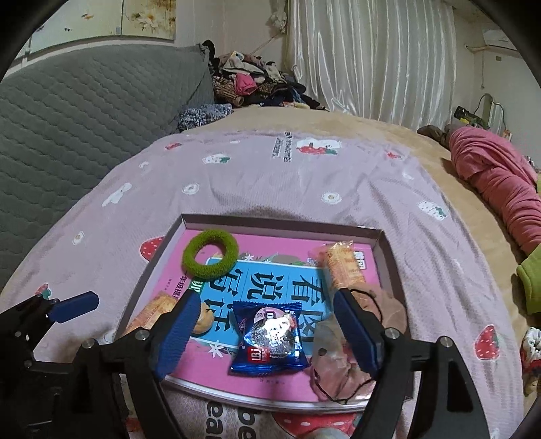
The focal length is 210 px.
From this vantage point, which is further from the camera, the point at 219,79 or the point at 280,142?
the point at 219,79

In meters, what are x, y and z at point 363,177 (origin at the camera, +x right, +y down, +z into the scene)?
(0.211, -0.130, 0.415)

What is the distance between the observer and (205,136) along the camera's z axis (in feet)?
2.203

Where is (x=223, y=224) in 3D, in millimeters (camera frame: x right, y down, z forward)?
(-66, -17, 302)

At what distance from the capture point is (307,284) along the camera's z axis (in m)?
0.243

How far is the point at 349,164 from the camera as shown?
0.472 m

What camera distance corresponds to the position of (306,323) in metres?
0.207

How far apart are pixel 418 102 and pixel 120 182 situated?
2.960 meters

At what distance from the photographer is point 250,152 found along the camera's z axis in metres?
0.524

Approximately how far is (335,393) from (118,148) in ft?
3.012

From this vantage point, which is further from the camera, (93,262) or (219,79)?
(219,79)

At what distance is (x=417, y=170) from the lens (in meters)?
0.482

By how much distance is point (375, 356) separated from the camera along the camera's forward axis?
0.208 ft

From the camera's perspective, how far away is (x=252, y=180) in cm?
40.7

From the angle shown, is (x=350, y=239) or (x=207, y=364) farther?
(x=350, y=239)

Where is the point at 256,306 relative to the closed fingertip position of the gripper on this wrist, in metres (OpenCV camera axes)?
(-0.013, 0.032, 0.065)

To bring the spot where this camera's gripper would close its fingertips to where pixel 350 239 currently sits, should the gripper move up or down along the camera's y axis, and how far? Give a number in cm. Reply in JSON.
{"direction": "up", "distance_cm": 3.2}

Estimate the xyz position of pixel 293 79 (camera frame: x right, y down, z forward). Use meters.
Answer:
(0.267, -1.680, 1.744)

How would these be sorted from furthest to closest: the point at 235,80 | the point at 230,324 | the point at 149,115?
the point at 235,80 > the point at 149,115 > the point at 230,324

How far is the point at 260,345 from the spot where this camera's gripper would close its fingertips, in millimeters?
72

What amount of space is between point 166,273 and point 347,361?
242 mm

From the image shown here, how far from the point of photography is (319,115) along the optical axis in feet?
3.397

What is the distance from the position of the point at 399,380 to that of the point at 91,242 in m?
0.455

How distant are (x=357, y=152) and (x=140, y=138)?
2.784 feet

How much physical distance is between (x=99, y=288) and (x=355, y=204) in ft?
1.451

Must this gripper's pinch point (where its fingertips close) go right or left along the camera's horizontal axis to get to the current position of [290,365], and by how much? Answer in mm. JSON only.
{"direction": "right", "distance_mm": 19}

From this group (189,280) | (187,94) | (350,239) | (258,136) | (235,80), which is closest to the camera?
(189,280)
